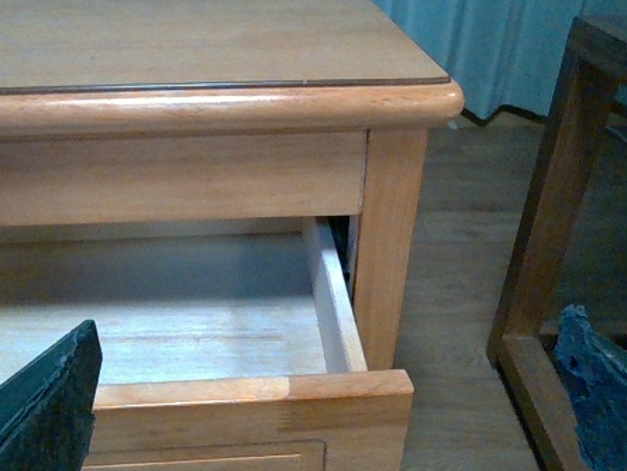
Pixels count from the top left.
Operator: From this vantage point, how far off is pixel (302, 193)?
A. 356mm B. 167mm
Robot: A.
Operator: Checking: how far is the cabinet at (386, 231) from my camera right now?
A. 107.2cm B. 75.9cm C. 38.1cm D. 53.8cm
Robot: C.
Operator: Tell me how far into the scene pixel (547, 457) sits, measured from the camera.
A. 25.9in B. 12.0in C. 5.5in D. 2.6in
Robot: A.
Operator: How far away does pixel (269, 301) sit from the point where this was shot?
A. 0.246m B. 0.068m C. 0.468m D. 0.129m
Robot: C.
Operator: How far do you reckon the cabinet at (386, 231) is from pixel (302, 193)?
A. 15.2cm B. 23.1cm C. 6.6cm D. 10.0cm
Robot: C.
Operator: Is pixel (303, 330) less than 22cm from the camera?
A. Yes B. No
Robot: B.
